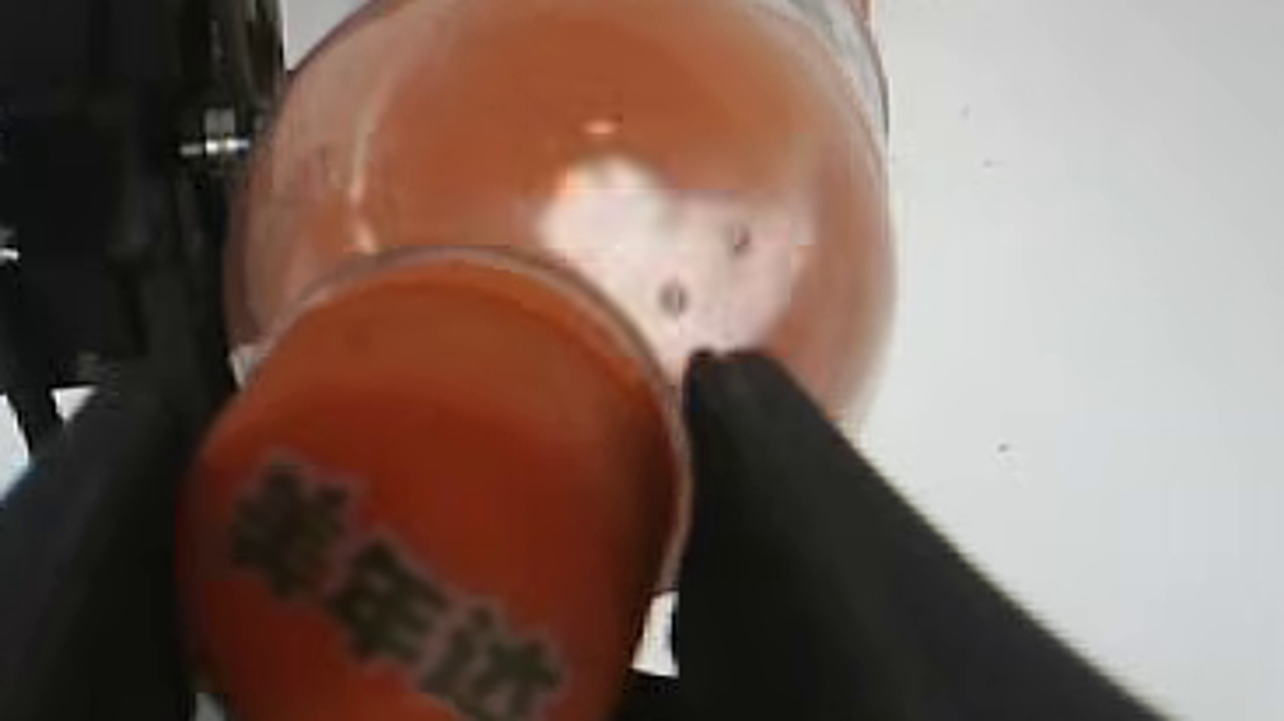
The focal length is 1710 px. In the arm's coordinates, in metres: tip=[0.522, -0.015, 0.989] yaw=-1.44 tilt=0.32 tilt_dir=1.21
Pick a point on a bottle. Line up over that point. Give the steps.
Bottle: pixel (582, 162)
Spot straight below the gripper: (447, 486)
Error right in the picture ≈ 0.004 m
Error up in the picture ≈ 0.017 m
Picture right, in the arm's axes = (cos(yaw), sin(yaw)) = (cos(-1.44), sin(-1.44)) = (0.130, -0.991)
Picture up, in the arm's axes = (-sin(yaw), cos(yaw)) = (0.991, 0.130)
Move = error right × picture right + error up × picture up = 0.004 × (0.130, -0.991) + 0.017 × (0.991, 0.130) = (0.017, -0.002) m
Target = tip + move = (0.522, -0.015) + (0.017, -0.002) = (0.539, -0.017) m
Distance to move = √(0.017² + (-0.002)²) = 0.017 m
Lined up before the move (within 0.02 m)? 0.017 < 0.02, so yes
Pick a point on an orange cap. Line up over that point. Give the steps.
Orange cap: pixel (435, 505)
Spot straight below the gripper: (447, 486)
Error right in the picture ≈ 0.003 m
Error up in the picture ≈ 0.008 m
Picture right, in the arm's axes = (cos(yaw), sin(yaw)) = (cos(-1.44), sin(-1.44)) = (0.130, -0.991)
Picture up, in the arm's axes = (-sin(yaw), cos(yaw)) = (0.991, 0.130)
Move = error right × picture right + error up × picture up = 0.003 × (0.130, -0.991) + 0.008 × (0.991, 0.130) = (0.008, -0.002) m
Target = tip + move = (0.522, -0.015) + (0.008, -0.002) = (0.530, -0.017) m
Distance to move = √(0.008² + (-0.002)²) = 0.008 m
Lined up before the move (within 0.02 m)? 0.008 < 0.02, so yes
